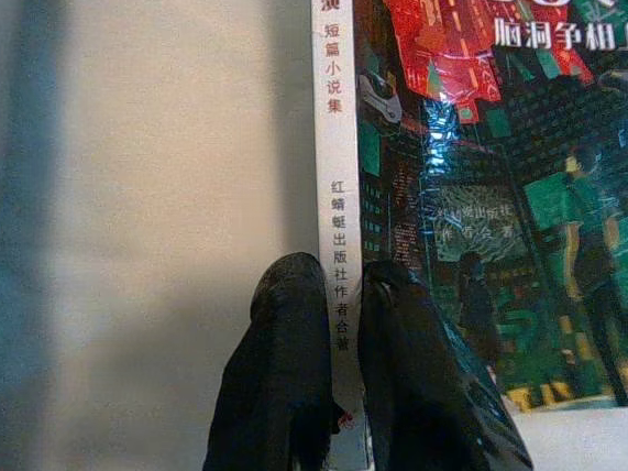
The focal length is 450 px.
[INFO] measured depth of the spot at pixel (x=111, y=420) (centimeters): 12.9
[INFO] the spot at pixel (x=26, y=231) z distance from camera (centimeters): 13.9
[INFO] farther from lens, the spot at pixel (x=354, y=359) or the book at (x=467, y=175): book at (x=467, y=175)
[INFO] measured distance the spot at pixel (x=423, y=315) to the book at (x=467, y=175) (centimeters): 7.7
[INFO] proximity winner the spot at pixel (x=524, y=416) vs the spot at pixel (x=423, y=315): spot at pixel (x=423, y=315)
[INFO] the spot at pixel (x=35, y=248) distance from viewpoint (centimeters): 13.8
